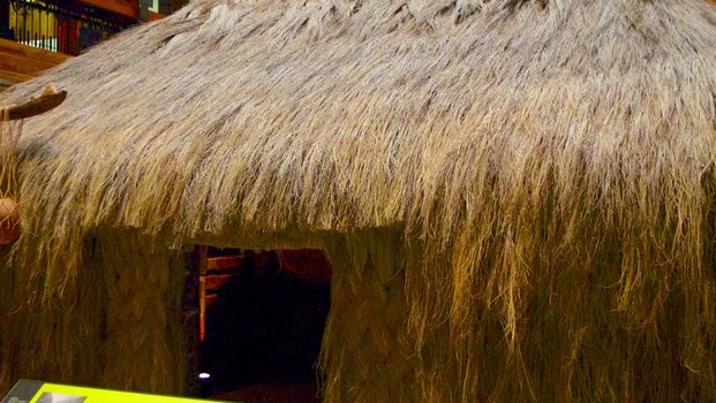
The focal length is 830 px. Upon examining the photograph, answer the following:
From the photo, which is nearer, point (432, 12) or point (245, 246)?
point (245, 246)

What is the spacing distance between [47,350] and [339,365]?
4.90 feet

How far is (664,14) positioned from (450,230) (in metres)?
1.76

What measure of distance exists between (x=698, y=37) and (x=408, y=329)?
1881mm

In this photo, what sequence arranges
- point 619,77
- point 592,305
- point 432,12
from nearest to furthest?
point 592,305 < point 619,77 < point 432,12

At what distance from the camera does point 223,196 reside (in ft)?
11.2

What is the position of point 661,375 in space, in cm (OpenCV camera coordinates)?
(104, 60, 284)

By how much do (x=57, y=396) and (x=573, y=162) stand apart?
6.75 feet

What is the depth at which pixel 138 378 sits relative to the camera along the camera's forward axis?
371 centimetres

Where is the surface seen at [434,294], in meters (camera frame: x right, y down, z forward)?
(0.28, 0.35, 3.08)

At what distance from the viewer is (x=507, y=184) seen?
303cm

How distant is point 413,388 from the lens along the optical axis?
10.3ft

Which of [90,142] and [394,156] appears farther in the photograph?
[90,142]

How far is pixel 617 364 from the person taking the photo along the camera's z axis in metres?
2.87

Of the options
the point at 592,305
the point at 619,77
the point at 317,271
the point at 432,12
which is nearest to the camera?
the point at 592,305

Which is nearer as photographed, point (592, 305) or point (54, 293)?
point (592, 305)

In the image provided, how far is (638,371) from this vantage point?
287cm

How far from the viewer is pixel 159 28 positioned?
5.48 metres

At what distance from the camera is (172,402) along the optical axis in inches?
111

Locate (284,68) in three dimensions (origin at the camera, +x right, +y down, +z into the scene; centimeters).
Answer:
(-39, -70, 441)

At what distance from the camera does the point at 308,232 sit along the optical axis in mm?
3296

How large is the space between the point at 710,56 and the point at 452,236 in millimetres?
1402

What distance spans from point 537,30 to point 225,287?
10.1 ft
